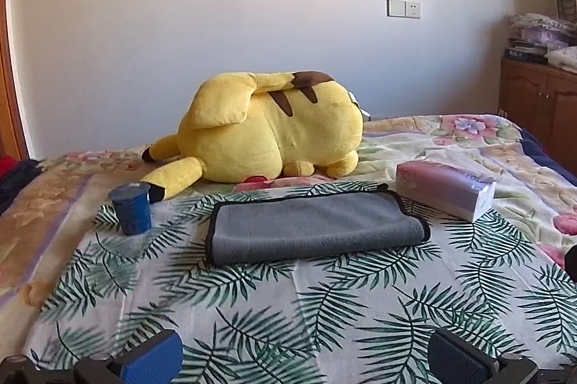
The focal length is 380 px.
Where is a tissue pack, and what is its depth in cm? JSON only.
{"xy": [448, 187], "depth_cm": 56.0}
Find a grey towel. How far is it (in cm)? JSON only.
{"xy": [312, 226], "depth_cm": 53.4}
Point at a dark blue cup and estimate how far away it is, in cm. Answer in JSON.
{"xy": [130, 209], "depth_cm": 51.2}
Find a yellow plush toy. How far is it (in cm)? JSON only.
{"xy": [263, 127], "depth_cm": 71.6}
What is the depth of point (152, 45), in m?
1.438
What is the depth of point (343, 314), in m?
0.386
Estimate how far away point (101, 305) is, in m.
0.395
